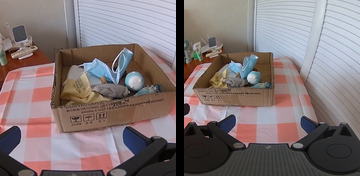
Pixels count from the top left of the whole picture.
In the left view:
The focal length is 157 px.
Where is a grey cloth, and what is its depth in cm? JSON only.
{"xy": [109, 90], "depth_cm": 32.8}
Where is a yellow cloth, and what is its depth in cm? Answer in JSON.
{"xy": [78, 90], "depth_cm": 37.2}
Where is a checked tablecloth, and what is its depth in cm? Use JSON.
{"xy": [36, 96], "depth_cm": 41.8}
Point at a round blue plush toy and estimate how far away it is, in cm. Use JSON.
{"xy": [133, 79], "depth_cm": 34.1}
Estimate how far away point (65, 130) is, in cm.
31.0
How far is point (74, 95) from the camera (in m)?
0.35
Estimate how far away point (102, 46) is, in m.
0.46
